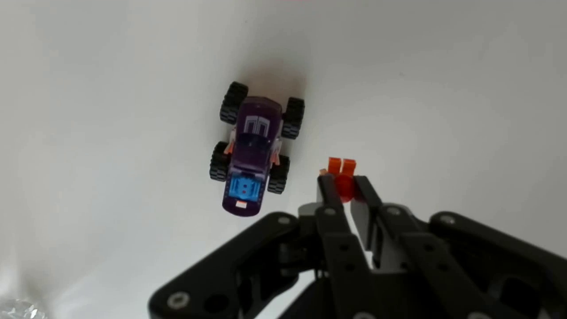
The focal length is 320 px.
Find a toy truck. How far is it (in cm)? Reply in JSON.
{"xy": [249, 164], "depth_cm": 19.9}
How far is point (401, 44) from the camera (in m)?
0.22
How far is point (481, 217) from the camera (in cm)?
25.9
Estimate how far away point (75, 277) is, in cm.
28.2
